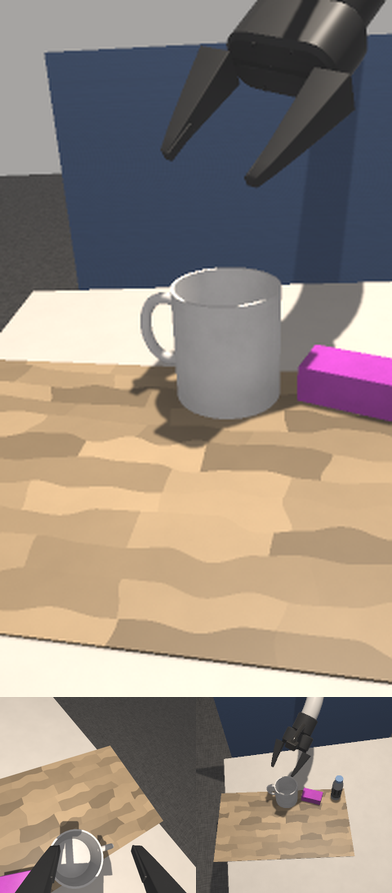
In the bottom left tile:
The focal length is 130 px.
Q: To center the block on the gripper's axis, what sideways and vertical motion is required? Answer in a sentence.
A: To center the block on the tool axis, the gripper moves 0.149 metres left and 0.140 metres down.
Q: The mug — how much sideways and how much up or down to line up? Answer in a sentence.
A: Lining the jaws up with the mug requires a translation of 0.027 metres left and 0.154 metres down.
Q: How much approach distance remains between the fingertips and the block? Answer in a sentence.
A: Moving straight along its axis, the tool tip reaches the level of the block after 0.037 metres.
